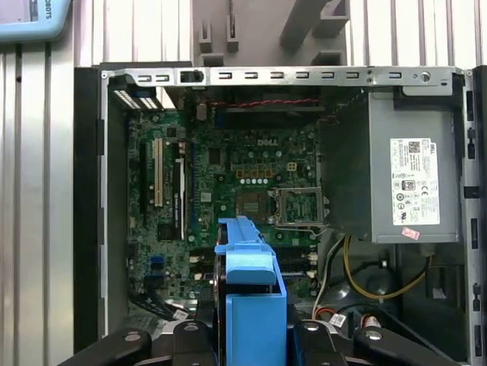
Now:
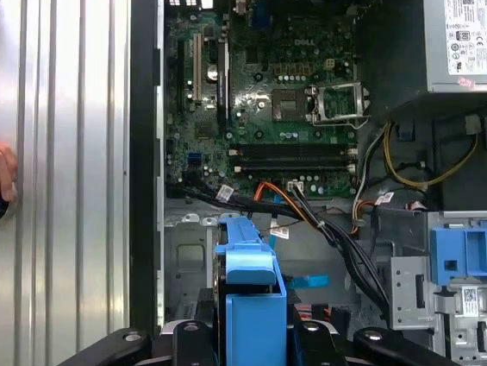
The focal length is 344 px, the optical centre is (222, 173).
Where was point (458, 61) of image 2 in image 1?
[403, 211]
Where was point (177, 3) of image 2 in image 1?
[138, 107]
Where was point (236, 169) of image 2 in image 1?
[196, 277]
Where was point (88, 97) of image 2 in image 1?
[53, 194]
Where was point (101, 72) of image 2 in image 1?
[66, 168]
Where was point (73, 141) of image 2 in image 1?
[39, 239]
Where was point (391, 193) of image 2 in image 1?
[343, 317]
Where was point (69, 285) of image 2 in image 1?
out of view
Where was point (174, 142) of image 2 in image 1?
[136, 246]
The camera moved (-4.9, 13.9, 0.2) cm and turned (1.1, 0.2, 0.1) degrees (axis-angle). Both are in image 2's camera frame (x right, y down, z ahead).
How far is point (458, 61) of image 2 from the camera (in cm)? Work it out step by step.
Same point in image 1: (403, 211)
Lens distortion: small
Without the rotation = (403, 211) rotated by (-1.1, -0.2, -0.1) degrees = (402, 217)
Parallax in y = 217 - 61 = 156 px
Pixels from centre = 217 - 173 = 44 px
Depth = (focal length * move down - pixels from centre * move ahead) / parallax = (344 * 13.9 - 44 * 0.2) / 156 = (4781.6 - 8.8) / 156 = 4772.8 / 156 = 30.6 cm
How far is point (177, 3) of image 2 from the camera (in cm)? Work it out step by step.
Same point in image 1: (138, 107)
Lens distortion: small
Without the rotation = (138, 107) rotated by (-1.1, -0.2, -0.1) degrees = (137, 114)
Parallax in y = 114 - 3 = 111 px
Pixels from centre = 114 - 173 = -59 px
Depth = (focal length * move down - pixels from centre * move ahead) / parallax = (344 * 13.9 - (-59) * 0.2) / 111 = (4781.6 - (-11.8)) / 111 = 4793.4 / 111 = 43.2 cm
